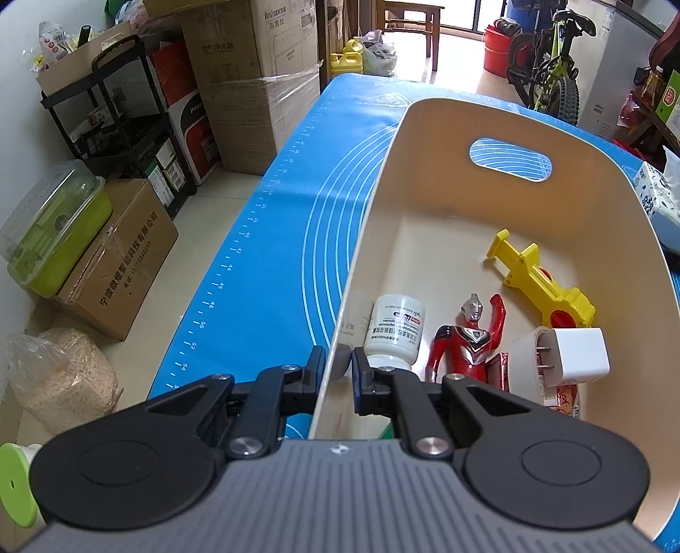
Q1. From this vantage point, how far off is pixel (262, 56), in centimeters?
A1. ~65.1 cm

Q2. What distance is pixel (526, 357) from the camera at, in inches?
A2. ~6.6 in

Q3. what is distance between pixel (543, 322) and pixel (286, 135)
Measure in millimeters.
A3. ~926 mm

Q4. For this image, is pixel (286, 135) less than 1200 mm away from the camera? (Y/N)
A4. Y

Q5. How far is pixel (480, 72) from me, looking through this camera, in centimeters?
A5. ~158.6 cm

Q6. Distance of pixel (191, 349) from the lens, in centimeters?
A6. ~23.1 cm

